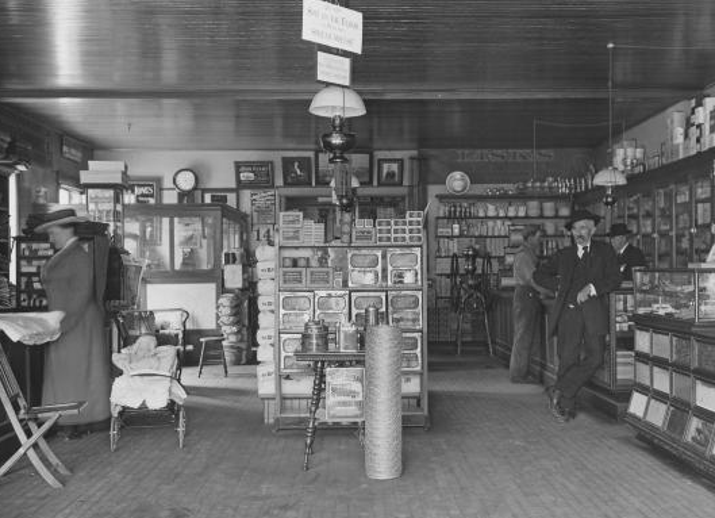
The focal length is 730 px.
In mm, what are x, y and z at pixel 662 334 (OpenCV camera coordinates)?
(2314, 574, 5385)

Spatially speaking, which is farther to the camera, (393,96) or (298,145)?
(298,145)

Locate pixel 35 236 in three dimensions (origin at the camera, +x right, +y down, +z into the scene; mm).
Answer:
(-3683, -262, 8570)

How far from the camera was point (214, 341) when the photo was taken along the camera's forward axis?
1096 cm

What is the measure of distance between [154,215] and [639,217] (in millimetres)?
7324

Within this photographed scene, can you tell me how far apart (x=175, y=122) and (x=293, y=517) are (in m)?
8.27

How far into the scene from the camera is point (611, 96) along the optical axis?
8997 millimetres

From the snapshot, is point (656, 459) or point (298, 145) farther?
point (298, 145)

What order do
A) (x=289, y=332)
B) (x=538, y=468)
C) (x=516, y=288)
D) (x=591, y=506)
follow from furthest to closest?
(x=516, y=288) → (x=289, y=332) → (x=538, y=468) → (x=591, y=506)

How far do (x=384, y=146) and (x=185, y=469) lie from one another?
8.99m

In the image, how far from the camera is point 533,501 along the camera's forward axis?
4.32m

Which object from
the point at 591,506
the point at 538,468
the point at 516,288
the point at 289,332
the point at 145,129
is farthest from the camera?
the point at 145,129

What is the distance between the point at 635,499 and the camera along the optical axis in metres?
4.29

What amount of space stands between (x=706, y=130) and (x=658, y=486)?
5469 millimetres

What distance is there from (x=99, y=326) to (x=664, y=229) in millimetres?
7507

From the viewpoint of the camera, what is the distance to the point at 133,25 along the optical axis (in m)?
6.83

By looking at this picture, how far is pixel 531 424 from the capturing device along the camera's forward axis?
648cm

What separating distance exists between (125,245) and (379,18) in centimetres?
618

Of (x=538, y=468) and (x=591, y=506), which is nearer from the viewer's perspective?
(x=591, y=506)

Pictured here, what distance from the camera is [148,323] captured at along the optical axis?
7988mm

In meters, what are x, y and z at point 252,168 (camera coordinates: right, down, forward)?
(-1.95, -1.68, 13.65)

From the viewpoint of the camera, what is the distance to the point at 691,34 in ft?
22.5

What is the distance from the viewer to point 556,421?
655 cm
